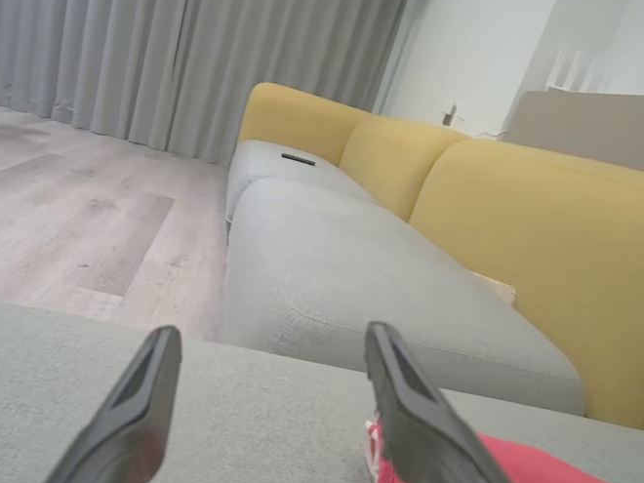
(1) What's the camera's distance to the yellow backrest at (620, 268), in m? Just the number.
Solution: 0.88
(2) Compare the depth of the point at (288, 474) and the point at (540, 132); which is closer to the camera?
Solution: point at (288, 474)
(3) Find the distance between the point at (208, 97) and the camera. I need it in m. Just the number.
Solution: 3.61
(4) Tell me: the point at (285, 115) or the point at (344, 441), which is nearer the camera?
Solution: point at (344, 441)
(5) the depth at the point at (30, 355), in m? Just the number.
Solution: 0.34
